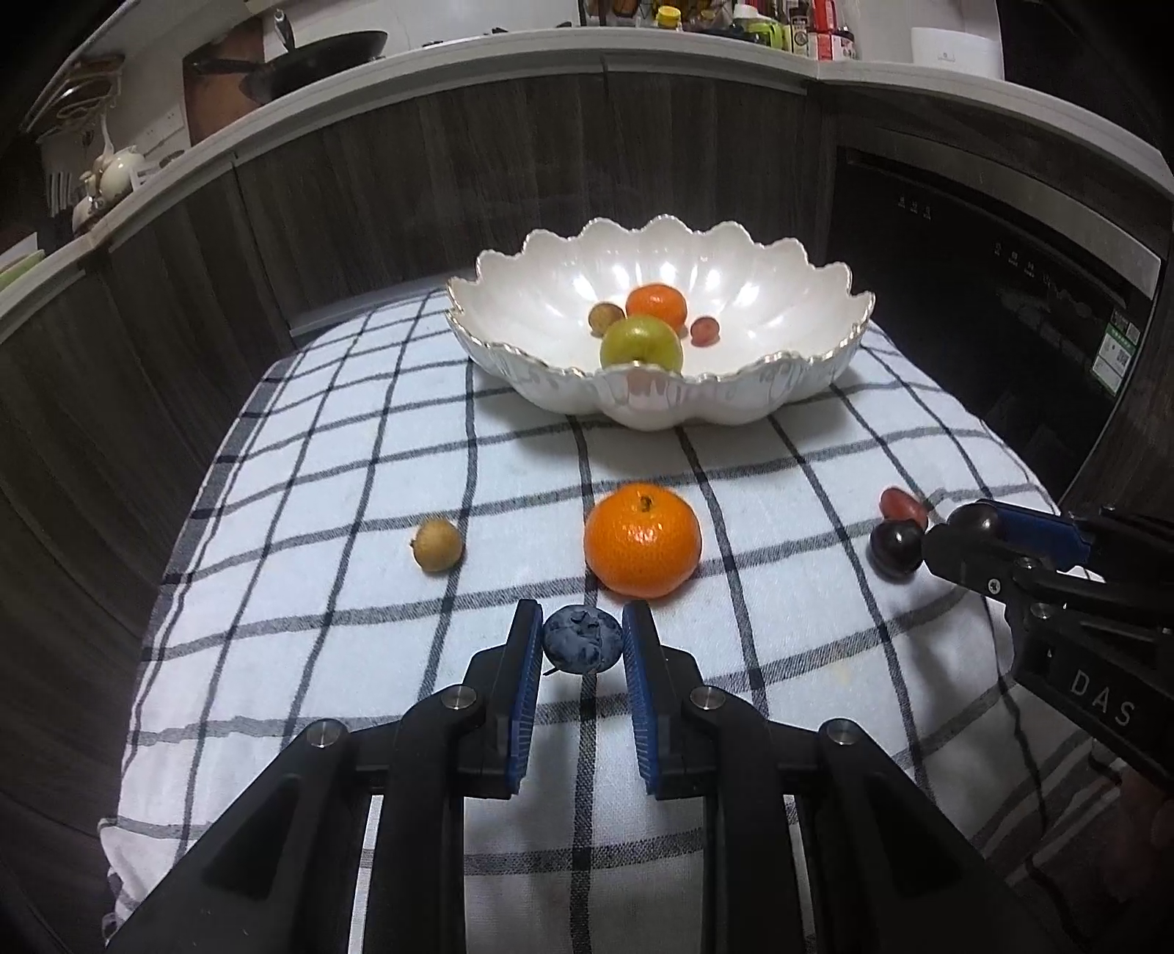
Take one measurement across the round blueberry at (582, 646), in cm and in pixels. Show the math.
Physical size ≈ 1.8 cm
Endpoints: (582, 605), (582, 674)
Size in the image = 674 - 605 = 69 px
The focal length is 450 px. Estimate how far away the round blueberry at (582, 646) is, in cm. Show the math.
Distance from the camera = focal length · physical size / size in the image = 450 · 1.8 / 69 = 11.7 cm
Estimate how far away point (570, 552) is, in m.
0.199
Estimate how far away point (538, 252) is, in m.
0.347
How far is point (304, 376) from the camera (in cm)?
34.3
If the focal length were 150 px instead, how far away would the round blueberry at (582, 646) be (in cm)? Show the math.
Distance from the camera = focal length · physical size / size in the image = 150 · 1.8 / 69 = 3.9 cm
